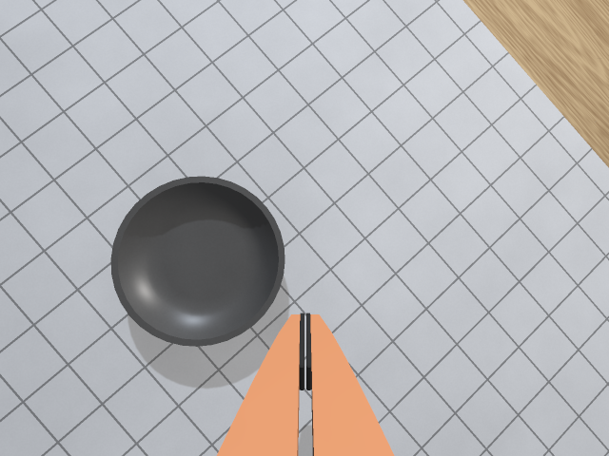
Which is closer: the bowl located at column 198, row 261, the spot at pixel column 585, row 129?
the bowl located at column 198, row 261
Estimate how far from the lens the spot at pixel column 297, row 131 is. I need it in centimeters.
Its depth is about 16.9 cm.
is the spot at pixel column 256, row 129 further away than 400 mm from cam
No
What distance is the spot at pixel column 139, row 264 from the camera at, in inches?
5.9 in or so.
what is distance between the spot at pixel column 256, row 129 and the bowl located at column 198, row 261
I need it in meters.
Best guess: 0.075 m.
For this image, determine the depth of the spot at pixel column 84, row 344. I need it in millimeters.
151 mm or so.
